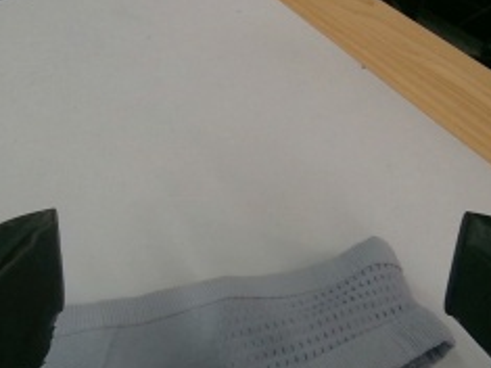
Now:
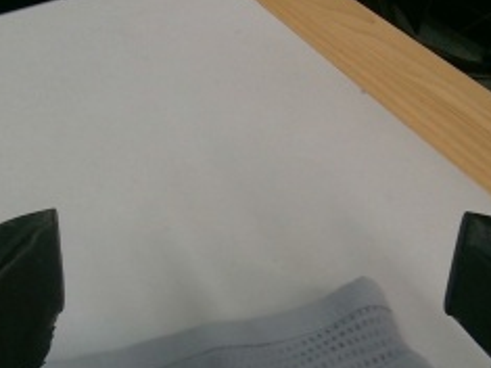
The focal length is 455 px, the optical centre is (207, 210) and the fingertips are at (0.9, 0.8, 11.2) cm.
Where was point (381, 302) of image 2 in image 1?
[391, 260]
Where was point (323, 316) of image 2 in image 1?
[335, 273]
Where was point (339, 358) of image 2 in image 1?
[350, 311]
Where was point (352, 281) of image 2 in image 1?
[363, 240]
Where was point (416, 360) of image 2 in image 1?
[425, 314]
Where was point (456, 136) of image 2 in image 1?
[456, 112]
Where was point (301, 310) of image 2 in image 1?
[312, 268]
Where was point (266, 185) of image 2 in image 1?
[269, 154]
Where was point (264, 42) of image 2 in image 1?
[266, 22]
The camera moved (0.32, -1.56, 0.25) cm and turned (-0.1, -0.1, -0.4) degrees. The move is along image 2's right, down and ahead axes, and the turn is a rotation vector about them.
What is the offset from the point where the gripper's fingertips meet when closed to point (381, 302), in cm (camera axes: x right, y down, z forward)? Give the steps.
In image 1: (391, 260)
Lens distortion: small
With the camera's turn undone = (391, 260) rotated by (0.1, 0.1, 0.4) degrees = (392, 261)
Disparity in y = 261 - 302 = -41 px
Pixels from centre = 261 - 210 = 51 px
Depth = (focal length × move down - pixels from centre × move ahead) / disparity = (455 × (-1.56) - 51 × 0.25) / (-41) = (-709.8 - 12.75) / (-41) = -722.55 / (-41) = 17.6 cm
Right of the camera = (x - centre x) × depth / focal length = (381 - 207) × 17.6 / 455 = 6.7 cm
Down from the camera = (y - centre y) × depth / focal length = (302 - 210) × 17.6 / 455 = 3.6 cm
From the fingertips = (right, down, depth) - fingertips = (6.7, 3.6, 17.6) - (0.9, 0.8, 11.2) = (5.8, 2.8, 6.4) cm
Between the fingers? no
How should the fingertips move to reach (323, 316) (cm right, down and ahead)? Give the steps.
In image 1: (335, 273)
Lens distortion: small
With the camera's turn undone = (335, 273) rotated by (0.1, 0.1, 0.4) degrees = (335, 273)
Disparity in y = 273 - 316 = -43 px
Pixels from centre = 273 - 210 = 63 px
Depth = (focal length × move down - pixels from centre × move ahead) / disparity = (455 × (-1.56) - 63 × 0.25) / (-43) = (-709.8 - 15.75) / (-43) = -725.55 / (-43) = 16.9 cm
Right of the camera = (x - centre x) × depth / focal length = (323 - 207) × 16.9 / 455 = 4.3 cm
Down from the camera = (y - centre y) × depth / focal length = (316 - 210) × 16.9 / 455 = 3.9 cm
From the fingertips = (right, down, depth) - fingertips = (4.3, 3.9, 16.9) - (0.9, 0.8, 11.2) = (3.4, 3.1, 5.7) cm
Between the fingers? no
